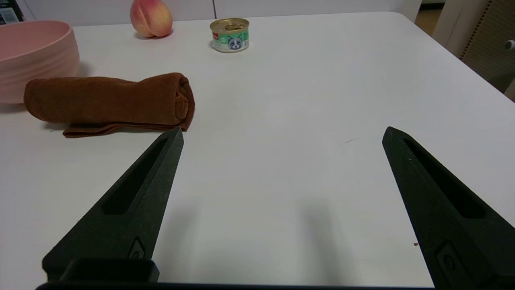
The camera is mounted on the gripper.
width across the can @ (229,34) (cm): 6.1
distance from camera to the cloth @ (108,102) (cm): 27.1
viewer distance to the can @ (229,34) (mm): 426
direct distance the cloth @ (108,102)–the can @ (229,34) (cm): 23.4
